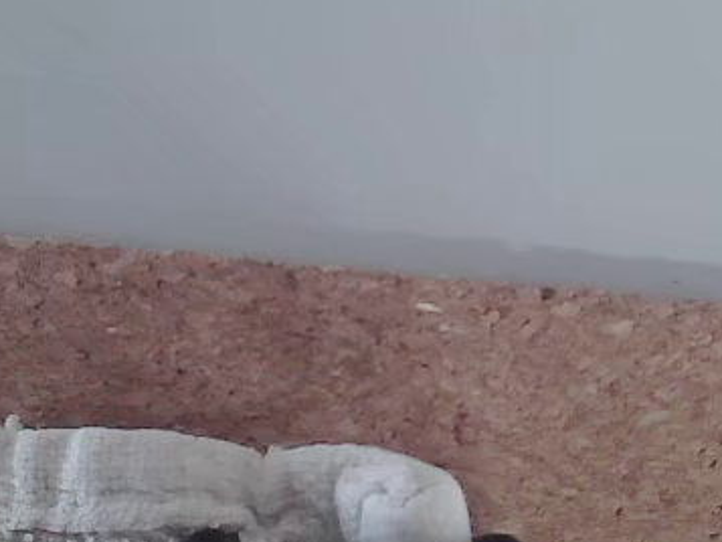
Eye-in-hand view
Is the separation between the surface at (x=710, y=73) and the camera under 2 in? no
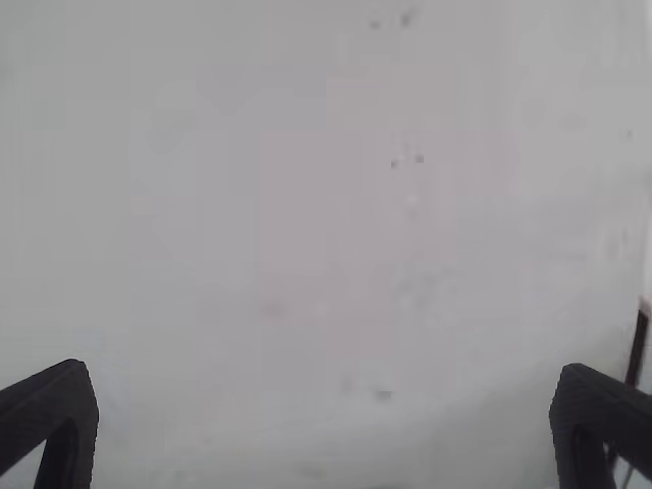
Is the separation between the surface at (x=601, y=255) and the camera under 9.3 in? no
